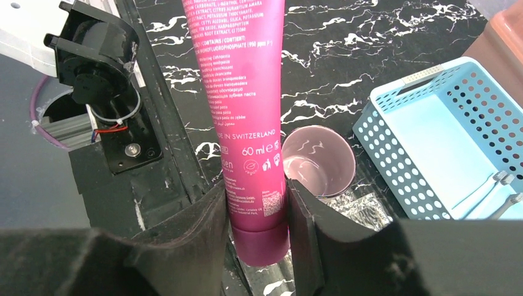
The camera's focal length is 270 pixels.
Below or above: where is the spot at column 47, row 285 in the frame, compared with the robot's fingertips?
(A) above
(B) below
(B)

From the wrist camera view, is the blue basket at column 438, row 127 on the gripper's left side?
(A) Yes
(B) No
(B)

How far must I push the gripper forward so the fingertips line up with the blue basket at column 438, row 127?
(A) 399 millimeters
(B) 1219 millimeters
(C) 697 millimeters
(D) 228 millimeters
(D)

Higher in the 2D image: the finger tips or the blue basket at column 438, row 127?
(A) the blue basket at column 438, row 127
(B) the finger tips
(A)

